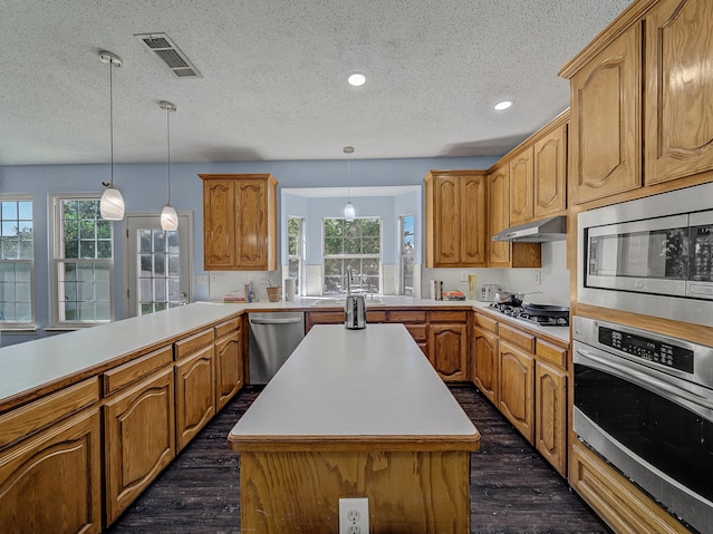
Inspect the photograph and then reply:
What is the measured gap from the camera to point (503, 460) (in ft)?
7.13

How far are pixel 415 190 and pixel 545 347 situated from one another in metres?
2.58

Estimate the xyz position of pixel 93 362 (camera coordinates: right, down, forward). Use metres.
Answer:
(-1.20, 0.44, 1.48)

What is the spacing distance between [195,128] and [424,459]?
3.33 meters

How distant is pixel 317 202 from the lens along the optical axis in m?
4.82

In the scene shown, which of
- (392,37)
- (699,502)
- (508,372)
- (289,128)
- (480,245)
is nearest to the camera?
(699,502)

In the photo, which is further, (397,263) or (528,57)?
(397,263)

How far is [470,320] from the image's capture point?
3.39m

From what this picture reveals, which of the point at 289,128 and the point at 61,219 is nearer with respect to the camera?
the point at 289,128

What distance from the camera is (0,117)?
281cm

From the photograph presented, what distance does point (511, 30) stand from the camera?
1799mm

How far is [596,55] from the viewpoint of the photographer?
1.55 m

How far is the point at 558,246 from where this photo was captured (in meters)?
2.89

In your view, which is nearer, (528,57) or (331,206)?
(528,57)

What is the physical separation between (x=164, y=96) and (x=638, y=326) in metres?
3.26

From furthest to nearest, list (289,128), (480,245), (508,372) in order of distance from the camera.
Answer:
(480,245) → (289,128) → (508,372)

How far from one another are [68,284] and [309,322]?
3288mm

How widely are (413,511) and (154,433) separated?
5.69ft

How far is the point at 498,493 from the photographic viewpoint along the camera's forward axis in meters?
1.88

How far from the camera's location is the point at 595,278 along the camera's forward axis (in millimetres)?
1569

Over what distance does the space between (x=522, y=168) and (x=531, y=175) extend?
182mm

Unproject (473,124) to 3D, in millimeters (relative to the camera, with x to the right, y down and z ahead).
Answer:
(1090, -1330, 3022)

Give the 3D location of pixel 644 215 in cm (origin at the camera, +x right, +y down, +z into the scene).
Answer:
(116, -21, 131)
